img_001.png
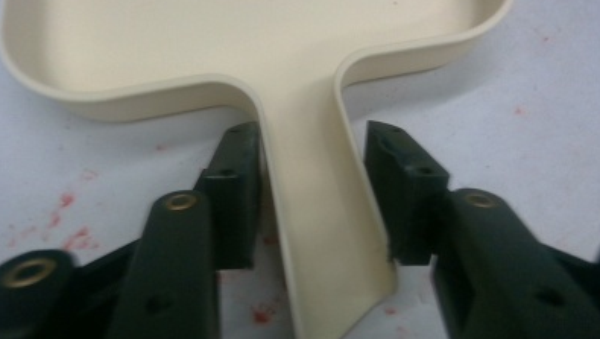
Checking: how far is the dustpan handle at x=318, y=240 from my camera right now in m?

0.097

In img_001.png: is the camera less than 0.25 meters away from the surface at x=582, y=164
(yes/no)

Yes.

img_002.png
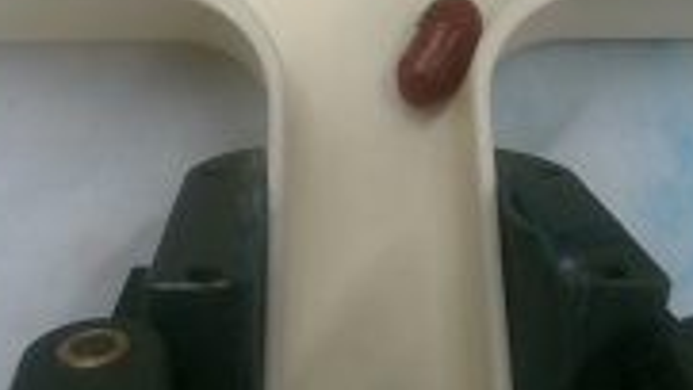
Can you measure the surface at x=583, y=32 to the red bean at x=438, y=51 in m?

0.023

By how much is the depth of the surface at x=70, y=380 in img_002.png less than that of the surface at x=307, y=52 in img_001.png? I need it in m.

0.052

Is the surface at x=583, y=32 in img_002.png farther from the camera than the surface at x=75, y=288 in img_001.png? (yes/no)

Yes.

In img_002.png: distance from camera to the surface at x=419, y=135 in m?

0.106

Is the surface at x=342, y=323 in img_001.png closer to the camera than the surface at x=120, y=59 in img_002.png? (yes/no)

Yes.

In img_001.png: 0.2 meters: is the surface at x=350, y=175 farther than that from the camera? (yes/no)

No.

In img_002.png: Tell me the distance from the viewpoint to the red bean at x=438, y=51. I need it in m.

0.103

